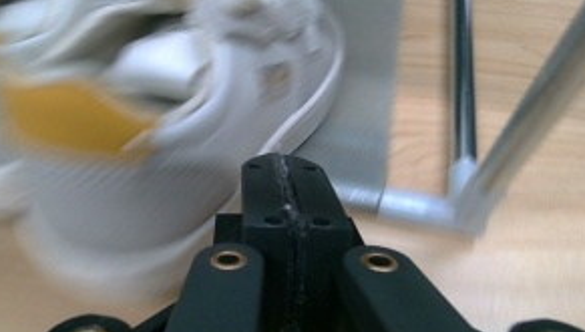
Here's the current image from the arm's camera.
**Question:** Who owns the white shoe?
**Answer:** I can't tell from the photo who owns it.

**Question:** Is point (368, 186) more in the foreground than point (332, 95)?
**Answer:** Yes.

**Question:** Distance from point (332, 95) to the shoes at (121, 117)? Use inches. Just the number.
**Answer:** 5.0

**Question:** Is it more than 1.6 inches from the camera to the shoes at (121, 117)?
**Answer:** Yes.

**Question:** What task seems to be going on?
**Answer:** Handling shoes, perhaps with a rack

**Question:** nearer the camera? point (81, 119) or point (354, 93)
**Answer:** point (81, 119)

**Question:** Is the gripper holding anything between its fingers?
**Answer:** No, the gripper's fingers are closed with nothing visible between them.

